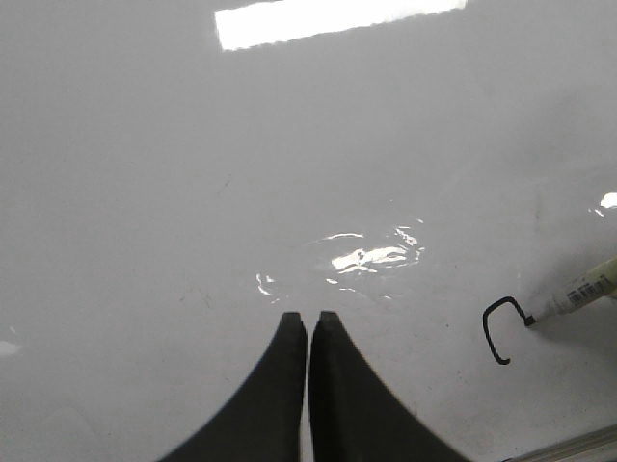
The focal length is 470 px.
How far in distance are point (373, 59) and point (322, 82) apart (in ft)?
0.127

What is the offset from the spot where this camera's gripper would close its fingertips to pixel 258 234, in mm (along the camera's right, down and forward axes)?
(-30, -19, 170)

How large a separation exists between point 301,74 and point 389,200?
0.099m

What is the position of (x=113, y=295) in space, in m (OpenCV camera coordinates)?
(-0.111, 0.047, 0.271)

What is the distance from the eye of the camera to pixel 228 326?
0.903ft

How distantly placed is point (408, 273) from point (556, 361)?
0.346 feet

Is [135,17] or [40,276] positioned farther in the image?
[135,17]

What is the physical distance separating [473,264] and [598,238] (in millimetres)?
87

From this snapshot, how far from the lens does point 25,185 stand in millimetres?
276

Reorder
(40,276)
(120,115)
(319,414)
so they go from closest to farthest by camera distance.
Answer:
(319,414) → (40,276) → (120,115)

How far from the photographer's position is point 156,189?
28.4 cm

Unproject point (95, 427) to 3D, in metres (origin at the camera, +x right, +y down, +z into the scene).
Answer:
(-0.115, 0.117, 0.259)

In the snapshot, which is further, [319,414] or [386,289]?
[386,289]

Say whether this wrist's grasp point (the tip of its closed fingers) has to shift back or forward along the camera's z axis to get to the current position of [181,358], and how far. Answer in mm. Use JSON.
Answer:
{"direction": "forward", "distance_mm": 153}

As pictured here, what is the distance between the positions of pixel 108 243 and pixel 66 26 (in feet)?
0.450

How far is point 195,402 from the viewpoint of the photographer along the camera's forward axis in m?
0.267

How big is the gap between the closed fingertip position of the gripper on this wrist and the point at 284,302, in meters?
0.167

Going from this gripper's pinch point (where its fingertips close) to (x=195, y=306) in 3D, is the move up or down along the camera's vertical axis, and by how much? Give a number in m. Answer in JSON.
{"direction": "down", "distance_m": 0.022}

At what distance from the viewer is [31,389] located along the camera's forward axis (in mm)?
258

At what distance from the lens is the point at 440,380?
28.4 cm

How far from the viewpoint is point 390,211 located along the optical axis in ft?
0.979

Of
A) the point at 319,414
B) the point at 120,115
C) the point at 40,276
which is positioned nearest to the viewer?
the point at 319,414

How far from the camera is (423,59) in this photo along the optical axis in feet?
1.049

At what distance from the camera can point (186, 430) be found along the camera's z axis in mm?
264

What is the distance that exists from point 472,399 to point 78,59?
31.3cm

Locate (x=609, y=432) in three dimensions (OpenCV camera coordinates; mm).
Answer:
(182, 134, 289)
